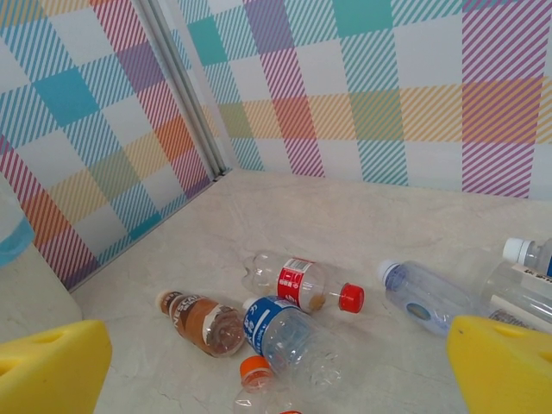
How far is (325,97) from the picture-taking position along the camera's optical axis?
0.61 meters

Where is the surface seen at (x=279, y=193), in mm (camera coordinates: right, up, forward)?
(14, 30, 698)

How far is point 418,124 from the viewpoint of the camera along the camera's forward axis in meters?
0.53

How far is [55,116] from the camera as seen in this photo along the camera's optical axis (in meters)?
0.64

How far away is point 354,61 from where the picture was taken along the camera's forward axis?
535 millimetres

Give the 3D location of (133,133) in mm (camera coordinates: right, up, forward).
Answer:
(-311, 168, 756)

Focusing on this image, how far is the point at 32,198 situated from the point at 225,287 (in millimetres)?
421

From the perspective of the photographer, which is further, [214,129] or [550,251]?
[214,129]

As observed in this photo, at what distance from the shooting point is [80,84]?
0.66 metres

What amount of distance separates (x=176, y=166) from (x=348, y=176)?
1.418 feet

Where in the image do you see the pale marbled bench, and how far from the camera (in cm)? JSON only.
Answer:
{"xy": [361, 224], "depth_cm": 53.5}

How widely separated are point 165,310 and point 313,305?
0.21 m

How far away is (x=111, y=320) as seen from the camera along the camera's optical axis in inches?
20.48

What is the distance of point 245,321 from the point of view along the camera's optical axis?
38.2cm

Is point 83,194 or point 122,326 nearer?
point 122,326

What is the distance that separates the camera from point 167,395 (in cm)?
38.4

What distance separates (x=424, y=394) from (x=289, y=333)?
5.29 inches

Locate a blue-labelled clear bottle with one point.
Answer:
(290, 338)

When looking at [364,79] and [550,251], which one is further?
[364,79]

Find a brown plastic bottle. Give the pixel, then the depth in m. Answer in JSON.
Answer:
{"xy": [203, 321], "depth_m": 0.378}
